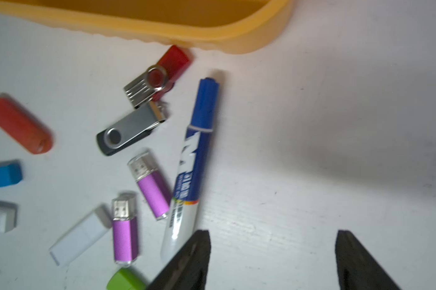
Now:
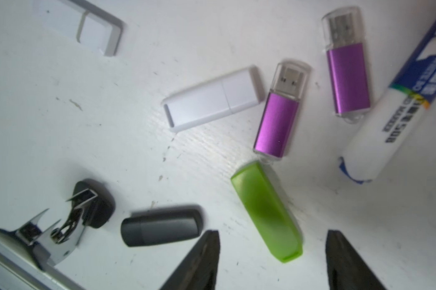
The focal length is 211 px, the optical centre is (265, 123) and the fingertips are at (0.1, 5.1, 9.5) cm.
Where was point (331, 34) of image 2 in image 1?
[134, 173]
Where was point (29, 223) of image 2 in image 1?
out of view
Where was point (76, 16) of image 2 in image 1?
out of view
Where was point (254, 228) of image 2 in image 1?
out of view
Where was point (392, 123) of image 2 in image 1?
[173, 220]
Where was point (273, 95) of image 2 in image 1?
[115, 221]
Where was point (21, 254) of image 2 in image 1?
out of view
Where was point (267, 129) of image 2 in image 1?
[119, 244]
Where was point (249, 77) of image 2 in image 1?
[96, 216]
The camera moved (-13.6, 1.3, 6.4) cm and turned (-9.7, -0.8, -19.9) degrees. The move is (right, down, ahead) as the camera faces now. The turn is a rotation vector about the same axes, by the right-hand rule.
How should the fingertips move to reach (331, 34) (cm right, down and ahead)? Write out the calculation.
In image 1: (134, 173)
Lens distortion: small
With the camera's turn undone = (134, 173) rotated by (9.7, 0.8, 19.9) degrees = (136, 91)
Parallax in x = 136 − 331 = -195 px
Pixels from centre = 136 − 265 = -129 px
Depth = (focal length × move right − pixels from centre × move ahead) / parallax = (211 × (-13.6) − (-129) × 6.4) / (-195) = (-2869.6 − (-825.6)) / (-195) = -2044 / (-195) = 10.5 cm
Right of the camera ≈ 3.3 cm
Down from the camera ≈ -4.1 cm
Offset = (right, down, depth) − fingertips = (3.3, -4.1, 10.5) − (0.1, 5.1, 9.5) = (3.2, -9.2, 1.0) cm
Between the fingers? no
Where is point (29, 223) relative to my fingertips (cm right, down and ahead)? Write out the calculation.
In image 1: out of view, so can't triangulate
Estimated depth ≈ 11.2 cm
Right of the camera ≈ -12.6 cm
Down from the camera ≈ 5.0 cm
Offset = (right, down, depth) − fingertips = (-12.6, 5.0, 11.2) − (0.1, 5.1, 9.5) = (-12.7, -0.1, 1.7) cm
Between the fingers? no
